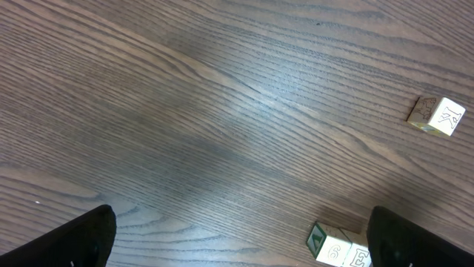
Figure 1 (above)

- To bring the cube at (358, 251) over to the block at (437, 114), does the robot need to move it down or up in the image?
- up
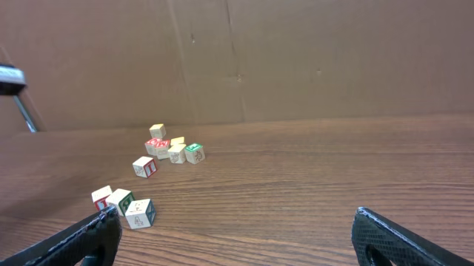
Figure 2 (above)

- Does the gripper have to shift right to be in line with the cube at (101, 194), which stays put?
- no
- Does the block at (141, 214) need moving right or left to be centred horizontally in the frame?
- right
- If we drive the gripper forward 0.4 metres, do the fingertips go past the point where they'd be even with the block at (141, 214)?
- yes
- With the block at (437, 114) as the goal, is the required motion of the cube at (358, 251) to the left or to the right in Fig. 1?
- right
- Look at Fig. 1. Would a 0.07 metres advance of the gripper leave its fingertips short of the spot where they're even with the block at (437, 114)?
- yes
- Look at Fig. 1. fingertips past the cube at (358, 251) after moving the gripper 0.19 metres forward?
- yes
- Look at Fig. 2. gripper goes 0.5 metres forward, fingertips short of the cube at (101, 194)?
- no
